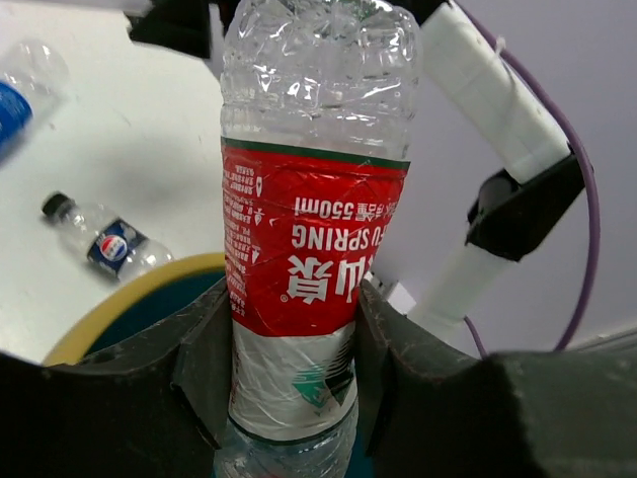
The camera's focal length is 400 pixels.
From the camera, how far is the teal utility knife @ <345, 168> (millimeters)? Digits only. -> not visible
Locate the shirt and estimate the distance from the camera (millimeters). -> can't see any shirt
Along the viewing direction, how far away is point <205, 231> (millimeters)? Digits only. -> 597
the depth at point <522, 293> (millimeters)? Digits only. -> 746
